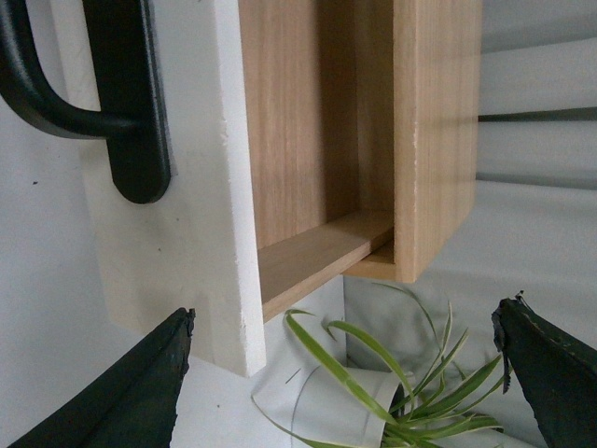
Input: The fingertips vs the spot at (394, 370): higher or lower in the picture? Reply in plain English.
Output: In the picture, the fingertips appear higher than the spot at (394, 370).
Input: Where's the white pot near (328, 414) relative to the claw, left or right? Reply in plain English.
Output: The white pot near (328, 414) is positioned to the gripper's right.
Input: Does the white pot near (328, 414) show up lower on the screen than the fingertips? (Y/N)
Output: Y.
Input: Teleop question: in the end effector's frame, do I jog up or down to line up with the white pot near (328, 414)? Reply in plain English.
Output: In the tool frame, pointing straight at the white pot near (328, 414) requires the gripper to move down.
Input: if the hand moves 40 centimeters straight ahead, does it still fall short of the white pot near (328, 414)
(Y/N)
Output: N.
